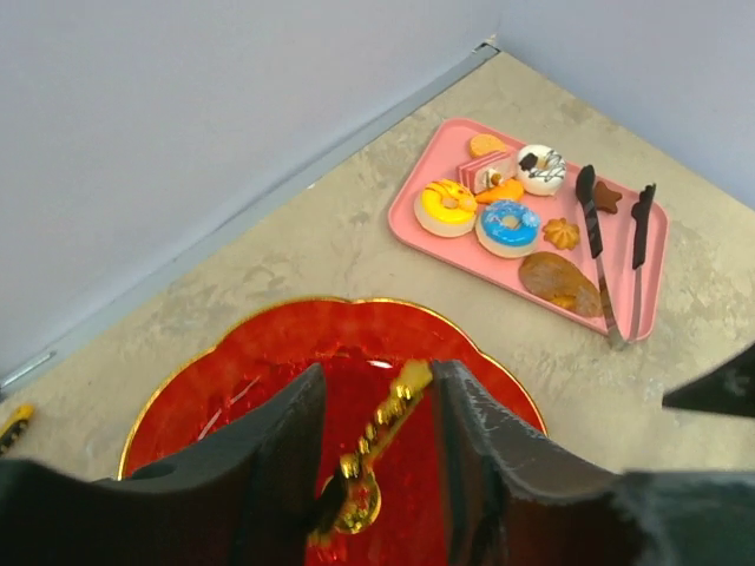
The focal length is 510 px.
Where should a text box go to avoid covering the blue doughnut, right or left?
left
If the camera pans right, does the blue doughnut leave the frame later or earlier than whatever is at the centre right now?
later
